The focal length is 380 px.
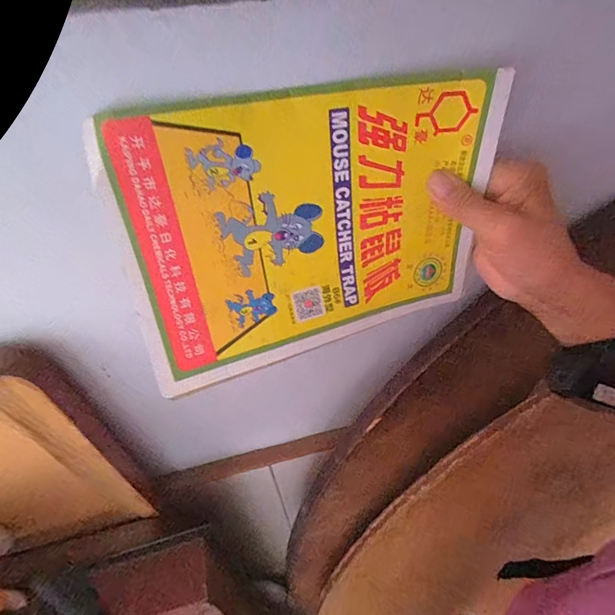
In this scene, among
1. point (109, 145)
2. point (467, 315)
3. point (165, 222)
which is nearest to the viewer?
point (109, 145)

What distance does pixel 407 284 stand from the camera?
0.311 metres

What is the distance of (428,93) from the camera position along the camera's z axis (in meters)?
0.231

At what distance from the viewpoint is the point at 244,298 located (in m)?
0.266

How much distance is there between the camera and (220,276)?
257mm

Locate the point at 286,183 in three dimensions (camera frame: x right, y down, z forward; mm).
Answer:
(-13, -81, 247)

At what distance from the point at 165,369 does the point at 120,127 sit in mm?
147

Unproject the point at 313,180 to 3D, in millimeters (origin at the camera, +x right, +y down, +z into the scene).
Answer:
(4, -84, 251)

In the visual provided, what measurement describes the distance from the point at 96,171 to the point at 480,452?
43.0 centimetres

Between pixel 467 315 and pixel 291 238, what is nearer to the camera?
pixel 291 238

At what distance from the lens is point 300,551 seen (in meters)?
0.538

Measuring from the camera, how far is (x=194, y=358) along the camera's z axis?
25.7 centimetres

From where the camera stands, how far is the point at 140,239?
0.233m

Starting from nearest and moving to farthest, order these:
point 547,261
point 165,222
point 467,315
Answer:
point 165,222 < point 547,261 < point 467,315

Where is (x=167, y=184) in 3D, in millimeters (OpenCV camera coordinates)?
(-83, -73, 225)

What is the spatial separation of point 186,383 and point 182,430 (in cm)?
29.7

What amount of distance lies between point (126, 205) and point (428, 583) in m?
0.844

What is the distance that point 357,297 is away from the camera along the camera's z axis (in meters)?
0.298

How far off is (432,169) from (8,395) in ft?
1.147

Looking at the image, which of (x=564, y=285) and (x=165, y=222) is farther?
(x=564, y=285)

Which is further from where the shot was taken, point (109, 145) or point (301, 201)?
point (301, 201)

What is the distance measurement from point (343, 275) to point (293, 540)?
437 millimetres

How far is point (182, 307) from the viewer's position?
9.94 inches
